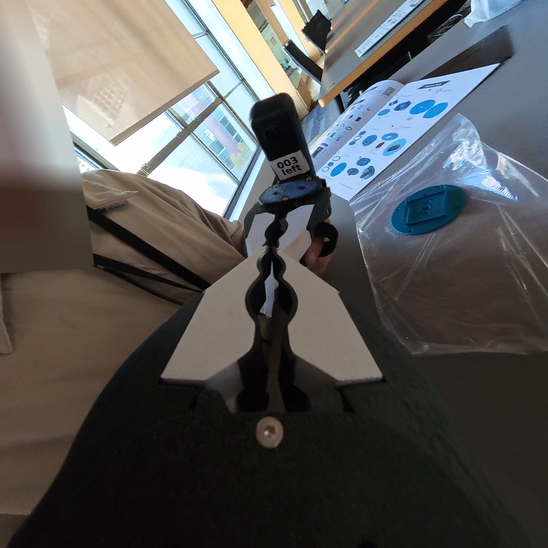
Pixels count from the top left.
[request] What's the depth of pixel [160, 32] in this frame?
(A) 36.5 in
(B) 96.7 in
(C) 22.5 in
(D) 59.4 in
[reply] B
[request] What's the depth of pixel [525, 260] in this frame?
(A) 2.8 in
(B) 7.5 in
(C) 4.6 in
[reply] B
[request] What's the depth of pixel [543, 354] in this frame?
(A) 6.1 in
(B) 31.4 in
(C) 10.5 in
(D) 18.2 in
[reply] A
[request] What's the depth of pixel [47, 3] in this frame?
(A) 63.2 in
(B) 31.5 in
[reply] A
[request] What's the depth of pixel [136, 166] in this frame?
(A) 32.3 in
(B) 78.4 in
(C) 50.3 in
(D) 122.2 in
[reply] B
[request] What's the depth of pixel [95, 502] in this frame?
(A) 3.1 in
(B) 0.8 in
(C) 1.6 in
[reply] C
